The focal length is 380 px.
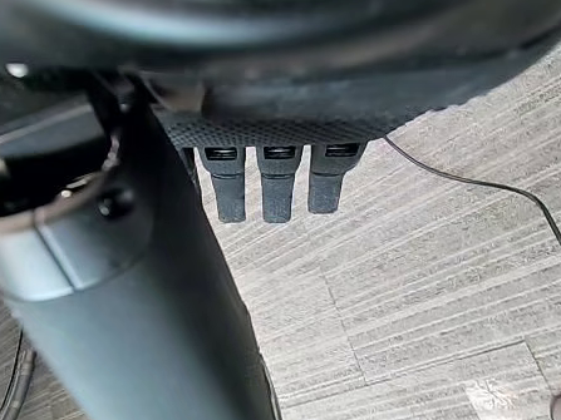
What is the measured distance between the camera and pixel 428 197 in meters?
0.64

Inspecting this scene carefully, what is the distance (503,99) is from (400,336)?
0.39 meters

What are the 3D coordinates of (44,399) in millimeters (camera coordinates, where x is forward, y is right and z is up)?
(1054, -723, -577)

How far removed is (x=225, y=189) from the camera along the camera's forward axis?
16.1 cm

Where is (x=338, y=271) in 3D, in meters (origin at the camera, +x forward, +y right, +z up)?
(0.687, 0.102, -0.111)

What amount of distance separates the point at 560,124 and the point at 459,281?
25.5cm

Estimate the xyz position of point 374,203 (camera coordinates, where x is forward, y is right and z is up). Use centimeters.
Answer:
(67.9, 16.1, 1.0)

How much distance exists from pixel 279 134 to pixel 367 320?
605 mm

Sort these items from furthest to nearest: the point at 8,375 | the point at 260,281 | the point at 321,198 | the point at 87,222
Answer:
the point at 8,375 > the point at 260,281 > the point at 321,198 > the point at 87,222

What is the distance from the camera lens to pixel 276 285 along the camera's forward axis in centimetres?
74.2

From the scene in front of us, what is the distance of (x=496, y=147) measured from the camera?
23.79 inches

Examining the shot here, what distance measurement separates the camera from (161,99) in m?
0.06

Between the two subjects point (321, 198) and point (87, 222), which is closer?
point (87, 222)

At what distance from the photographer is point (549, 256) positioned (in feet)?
1.78

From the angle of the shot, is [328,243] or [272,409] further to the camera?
[328,243]

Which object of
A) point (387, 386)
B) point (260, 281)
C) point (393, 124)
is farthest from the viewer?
point (260, 281)

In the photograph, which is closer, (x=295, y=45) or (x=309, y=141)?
(x=295, y=45)

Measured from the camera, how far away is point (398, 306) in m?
0.62

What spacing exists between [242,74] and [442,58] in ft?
0.08

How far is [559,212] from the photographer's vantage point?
1.801 feet

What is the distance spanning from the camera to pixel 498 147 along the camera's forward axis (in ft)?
1.98

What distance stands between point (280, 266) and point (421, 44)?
28.03 inches

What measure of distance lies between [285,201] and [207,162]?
0.05 metres
